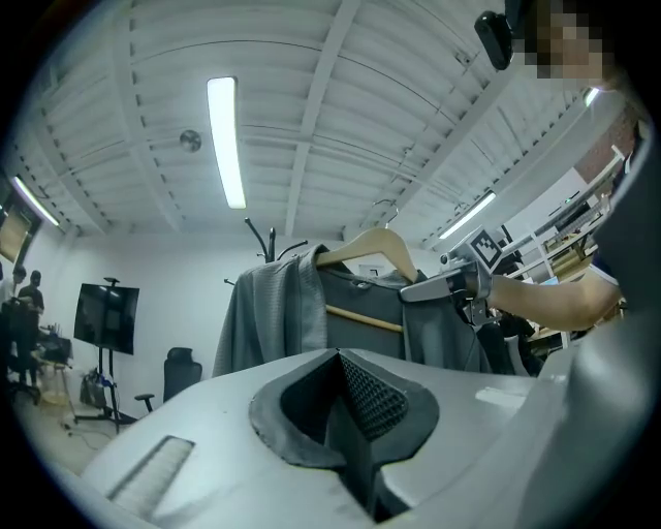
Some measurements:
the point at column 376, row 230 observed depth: 0.25 meters
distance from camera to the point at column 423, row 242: 3.21 meters
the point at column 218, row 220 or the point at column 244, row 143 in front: The point at column 244, row 143
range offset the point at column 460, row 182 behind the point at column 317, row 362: 1.64 meters
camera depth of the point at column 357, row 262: 2.17 meters
